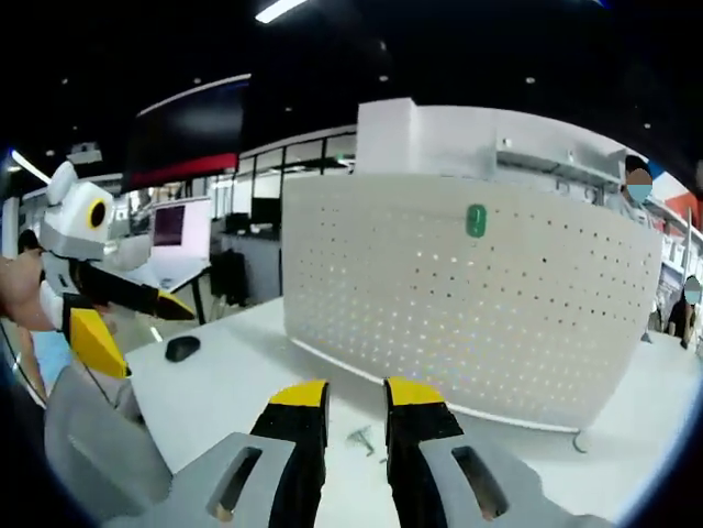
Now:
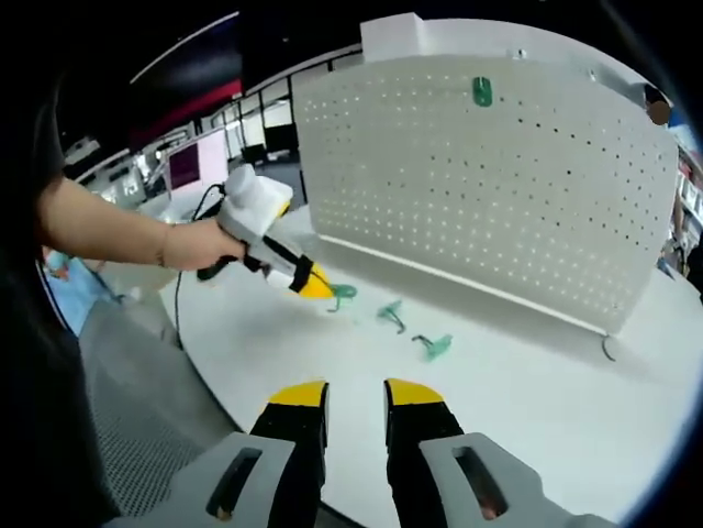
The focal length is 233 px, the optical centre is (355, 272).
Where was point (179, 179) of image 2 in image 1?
[162, 238]
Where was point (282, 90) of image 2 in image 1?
[276, 160]
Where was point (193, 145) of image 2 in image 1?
[181, 207]
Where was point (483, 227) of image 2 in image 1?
[463, 341]
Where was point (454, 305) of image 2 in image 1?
hidden
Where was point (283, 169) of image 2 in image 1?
[264, 246]
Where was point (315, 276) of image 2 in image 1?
hidden
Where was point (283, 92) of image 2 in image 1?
[277, 162]
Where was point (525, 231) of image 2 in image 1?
[505, 346]
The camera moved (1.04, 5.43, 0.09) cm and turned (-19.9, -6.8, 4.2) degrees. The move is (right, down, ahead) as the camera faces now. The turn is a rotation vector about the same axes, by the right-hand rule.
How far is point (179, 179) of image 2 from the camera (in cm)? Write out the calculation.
In image 1: (162, 238)
Lens distortion: too large to triangulate
Depth ≈ 68.5 cm
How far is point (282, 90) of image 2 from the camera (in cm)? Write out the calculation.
In image 1: (276, 160)
Lens distortion: too large to triangulate
Depth ≈ 342.5 cm
